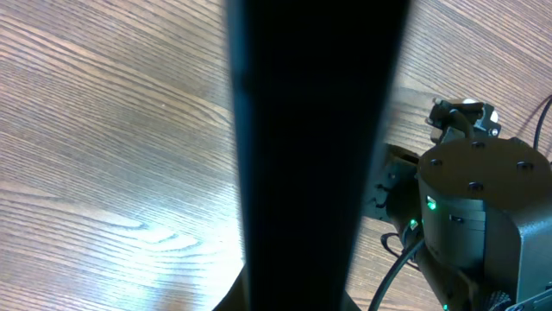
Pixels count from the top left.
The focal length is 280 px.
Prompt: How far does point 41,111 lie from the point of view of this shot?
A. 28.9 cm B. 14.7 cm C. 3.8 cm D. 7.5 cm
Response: A

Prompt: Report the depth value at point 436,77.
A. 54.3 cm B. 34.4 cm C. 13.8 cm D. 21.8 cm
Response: B

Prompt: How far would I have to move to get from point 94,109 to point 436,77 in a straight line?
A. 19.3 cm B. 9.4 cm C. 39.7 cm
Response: C

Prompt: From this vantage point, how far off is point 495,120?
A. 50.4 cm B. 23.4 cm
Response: B

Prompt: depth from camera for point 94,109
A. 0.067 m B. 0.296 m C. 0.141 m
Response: B

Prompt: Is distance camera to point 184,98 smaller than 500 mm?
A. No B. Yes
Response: B

